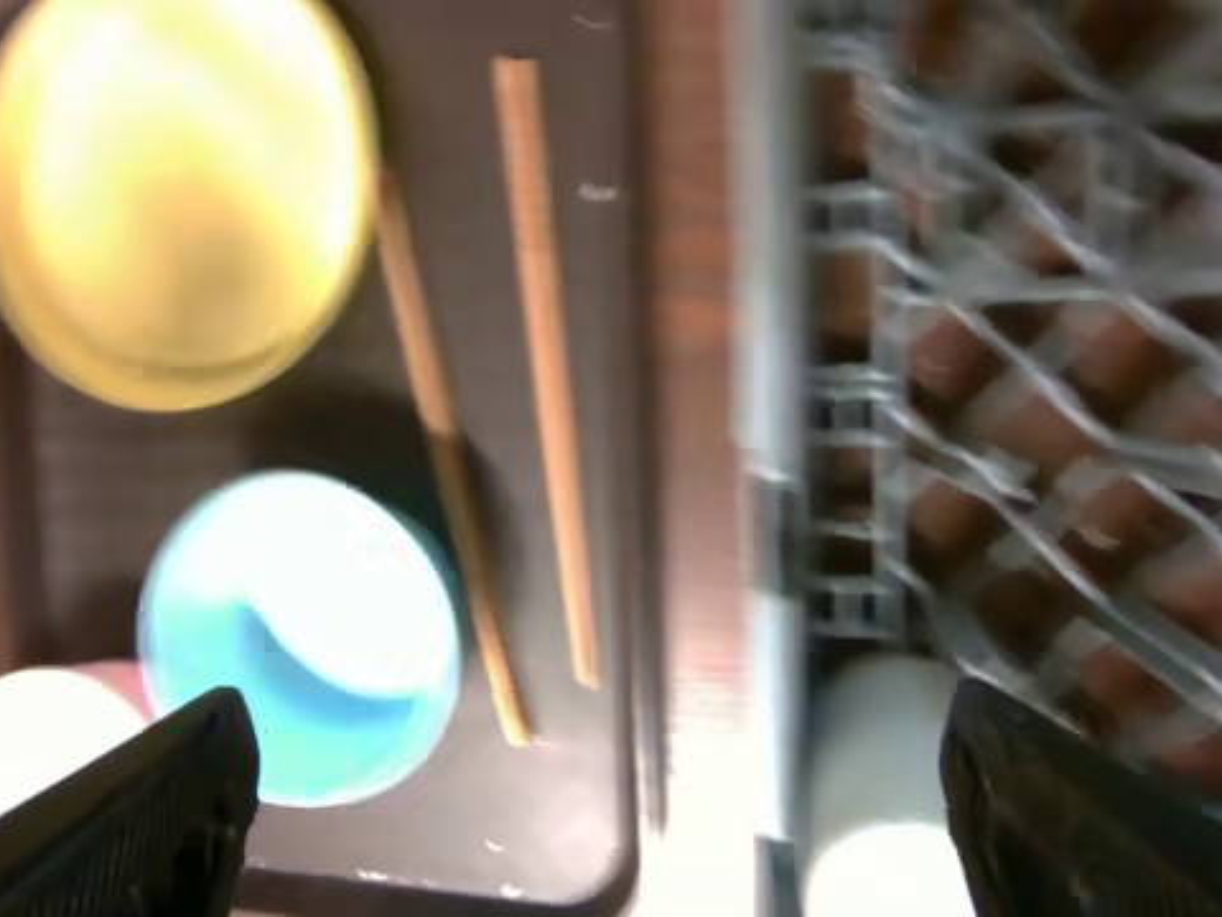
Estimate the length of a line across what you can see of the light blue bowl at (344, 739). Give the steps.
Actual span ≈ 13.9 cm
Edge pixels: (176, 525), (434, 744)
Span in pixels = √((434 - 176)² + (744 - 525)²) = 338 px
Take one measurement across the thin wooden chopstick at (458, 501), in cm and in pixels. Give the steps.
Actual span ≈ 22.9 cm
Edge pixels: (381, 191), (519, 744)
Span in pixels = √((519 - 381)² + (744 - 191)²) = 570 px
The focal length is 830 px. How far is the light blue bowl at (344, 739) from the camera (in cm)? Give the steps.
Depth = focal length · actual span / span in pixels = 830 · 13.9 / 338 = 34.1 cm
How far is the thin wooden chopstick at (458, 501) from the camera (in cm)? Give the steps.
Depth = focal length · actual span / span in pixels = 830 · 22.9 / 570 = 33.3 cm
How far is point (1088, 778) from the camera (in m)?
0.068
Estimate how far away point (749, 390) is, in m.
0.206
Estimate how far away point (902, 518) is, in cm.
28.9
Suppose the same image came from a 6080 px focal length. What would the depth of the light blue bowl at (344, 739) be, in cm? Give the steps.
Depth = focal length · actual span / span in pixels = 6080 · 13.9 / 338 = 250.0 cm
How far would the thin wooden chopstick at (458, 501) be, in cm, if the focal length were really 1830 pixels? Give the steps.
Depth = focal length · actual span / span in pixels = 1830 · 22.9 / 570 = 73.5 cm
